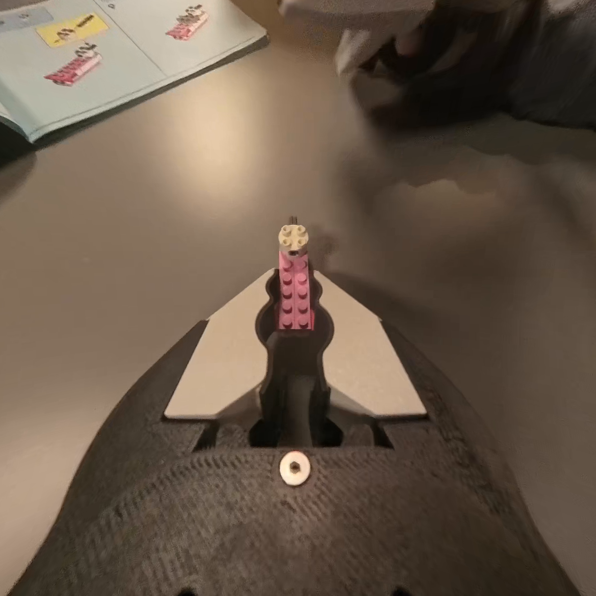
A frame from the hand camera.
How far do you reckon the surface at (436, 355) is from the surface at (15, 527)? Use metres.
roughly 0.220 m

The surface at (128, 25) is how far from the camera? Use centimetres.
Close to 20.0 cm.

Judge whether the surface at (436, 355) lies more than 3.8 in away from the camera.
yes

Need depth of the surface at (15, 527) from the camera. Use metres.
Somewhere near 0.109 m.

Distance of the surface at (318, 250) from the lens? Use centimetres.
Close to 16.2 cm.

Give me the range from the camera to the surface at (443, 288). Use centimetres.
Depth: 16.4 cm.

